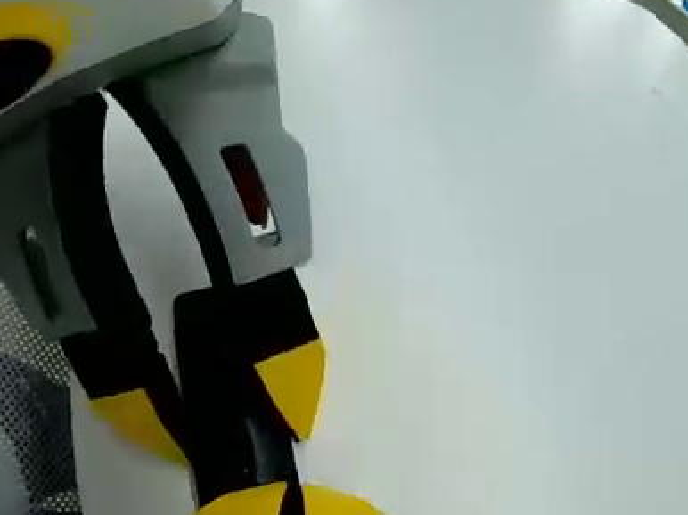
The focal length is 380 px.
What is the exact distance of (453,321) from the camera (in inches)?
6.29

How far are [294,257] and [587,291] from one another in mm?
160

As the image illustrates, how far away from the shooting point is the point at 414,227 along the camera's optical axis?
0.599 feet

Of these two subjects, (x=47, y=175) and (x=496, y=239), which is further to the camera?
(x=496, y=239)

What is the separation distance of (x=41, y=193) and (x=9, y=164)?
0.040ft

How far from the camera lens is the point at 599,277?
0.174m

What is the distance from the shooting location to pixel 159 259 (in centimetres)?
17.0

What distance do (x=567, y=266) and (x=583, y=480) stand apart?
0.352 feet

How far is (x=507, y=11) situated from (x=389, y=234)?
365 millimetres

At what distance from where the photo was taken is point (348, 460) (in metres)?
0.130

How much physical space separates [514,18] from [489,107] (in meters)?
0.214

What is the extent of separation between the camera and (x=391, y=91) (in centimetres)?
23.6

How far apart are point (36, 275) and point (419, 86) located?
0.810 feet

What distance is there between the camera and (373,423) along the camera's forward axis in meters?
0.138

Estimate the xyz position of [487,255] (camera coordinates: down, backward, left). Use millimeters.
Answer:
(-2, -176, -71)

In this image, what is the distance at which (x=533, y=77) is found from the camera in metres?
0.264

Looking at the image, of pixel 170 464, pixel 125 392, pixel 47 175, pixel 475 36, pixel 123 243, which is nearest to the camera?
pixel 47 175

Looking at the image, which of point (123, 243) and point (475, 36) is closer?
point (123, 243)

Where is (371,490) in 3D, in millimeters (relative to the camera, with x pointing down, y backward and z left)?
(89, -125, -14)

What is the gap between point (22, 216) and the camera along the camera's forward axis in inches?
2.70

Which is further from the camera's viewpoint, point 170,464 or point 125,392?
point 170,464

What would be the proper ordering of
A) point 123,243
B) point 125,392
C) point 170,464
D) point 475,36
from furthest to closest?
1. point 475,36
2. point 123,243
3. point 170,464
4. point 125,392

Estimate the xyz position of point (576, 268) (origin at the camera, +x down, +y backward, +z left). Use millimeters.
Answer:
(2, -176, -127)
